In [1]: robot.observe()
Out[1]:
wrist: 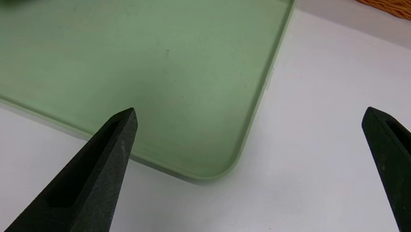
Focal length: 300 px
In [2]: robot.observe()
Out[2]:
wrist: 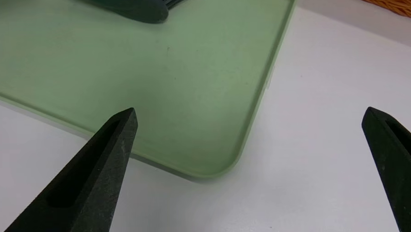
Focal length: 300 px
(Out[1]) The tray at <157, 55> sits 0.315 metres from the camera.
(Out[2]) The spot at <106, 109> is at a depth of 0.290 metres.
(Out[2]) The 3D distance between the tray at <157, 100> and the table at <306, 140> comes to 0.152 metres.
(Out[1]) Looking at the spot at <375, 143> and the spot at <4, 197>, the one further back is the spot at <4, 197>.
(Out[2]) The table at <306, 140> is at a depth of 0.287 metres.
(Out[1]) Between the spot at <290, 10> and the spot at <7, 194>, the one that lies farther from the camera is the spot at <290, 10>.
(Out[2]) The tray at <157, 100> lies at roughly 0.294 metres from the camera.
